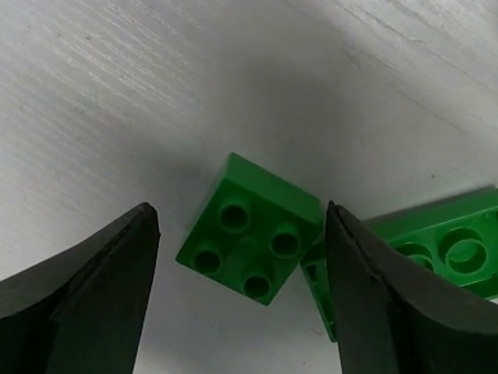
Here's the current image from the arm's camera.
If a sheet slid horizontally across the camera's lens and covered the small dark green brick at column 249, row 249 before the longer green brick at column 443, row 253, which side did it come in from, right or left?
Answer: left
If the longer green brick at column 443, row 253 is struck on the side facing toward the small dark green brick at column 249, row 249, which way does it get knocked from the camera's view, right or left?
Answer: right
